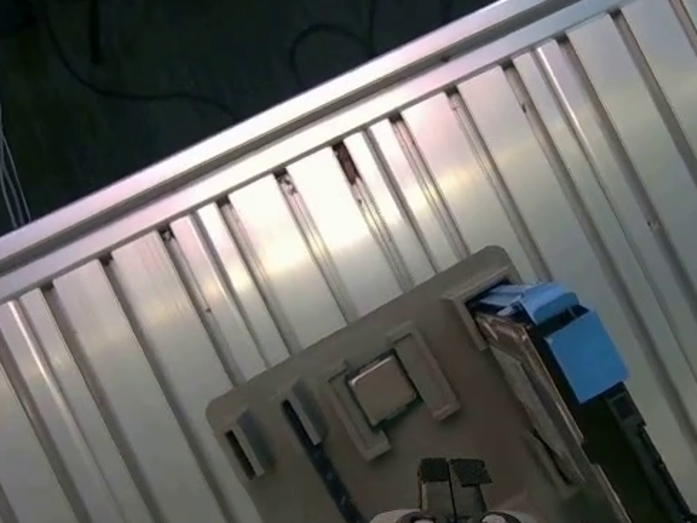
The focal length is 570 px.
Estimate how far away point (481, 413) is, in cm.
34.3
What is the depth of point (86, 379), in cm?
34.8
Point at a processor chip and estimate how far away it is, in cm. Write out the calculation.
Location: (377, 392)
Edges: (369, 364), (397, 415)
Apparent span = √((397 - 369)² + (415 - 364)²) = 58 px
True span ≈ 3.5 cm
Depth = focal length × true span / apparent span = 570 × 3.5 / 58 = 34.4 cm
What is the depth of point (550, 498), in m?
0.344
